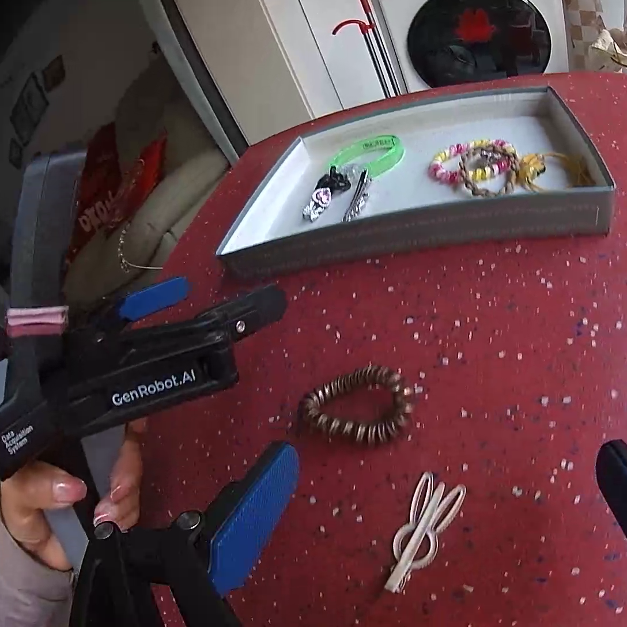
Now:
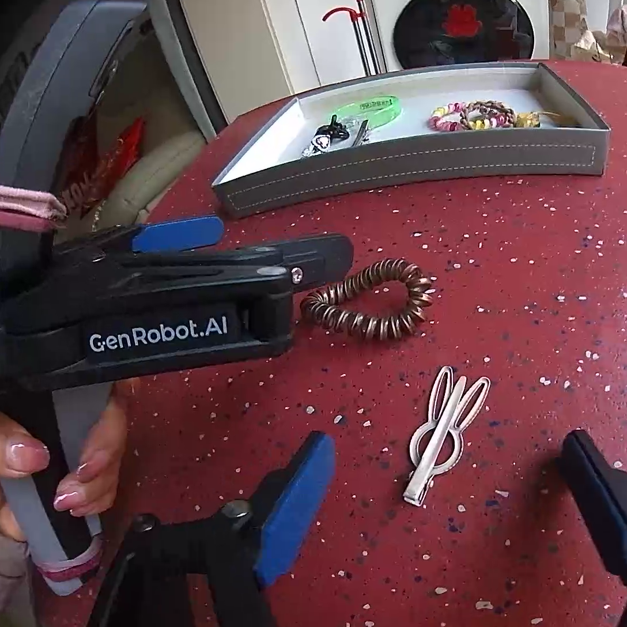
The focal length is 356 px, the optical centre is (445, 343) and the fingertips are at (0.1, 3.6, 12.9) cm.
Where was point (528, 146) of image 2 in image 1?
[526, 211]
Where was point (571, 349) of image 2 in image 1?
[547, 458]
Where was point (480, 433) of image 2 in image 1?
[454, 534]
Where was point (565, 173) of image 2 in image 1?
[567, 235]
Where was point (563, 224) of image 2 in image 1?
[559, 305]
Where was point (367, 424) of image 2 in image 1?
[359, 519]
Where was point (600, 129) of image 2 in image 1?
[604, 188]
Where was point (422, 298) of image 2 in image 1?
[406, 408]
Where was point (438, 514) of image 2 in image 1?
[414, 601]
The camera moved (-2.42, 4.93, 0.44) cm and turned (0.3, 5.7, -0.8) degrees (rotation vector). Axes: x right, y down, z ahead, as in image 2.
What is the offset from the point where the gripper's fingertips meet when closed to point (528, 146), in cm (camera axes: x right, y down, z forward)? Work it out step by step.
Same point in image 1: (526, 211)
Lens distortion: too large to triangulate
Estimated depth ≈ 19.6 cm
Right of the camera ≈ 5.3 cm
Down from the camera ≈ -12.5 cm
From the fingertips = (right, down, depth) - fingertips = (5.3, -12.5, 19.6) - (0.1, 3.6, 12.9) = (5.2, -16.1, 6.7) cm
Would the fingertips close on that exact spot? no
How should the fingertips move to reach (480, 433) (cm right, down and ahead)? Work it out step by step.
Same point in image 1: (454, 534)
Lens distortion: too large to triangulate
Estimated depth ≈ 13.0 cm
Right of the camera = (x - centre x) × depth / focal length = (480 - 445) × 13.0 / 356 = 1.3 cm
Down from the camera = (y - centre y) × depth / focal length = (433 - 343) × 13.0 / 356 = 3.3 cm
From the fingertips = (right, down, depth) - fingertips = (1.3, 3.3, 13.0) - (0.1, 3.6, 12.9) = (1.2, -0.3, 0.1) cm
Would the fingertips close on that exact spot? yes
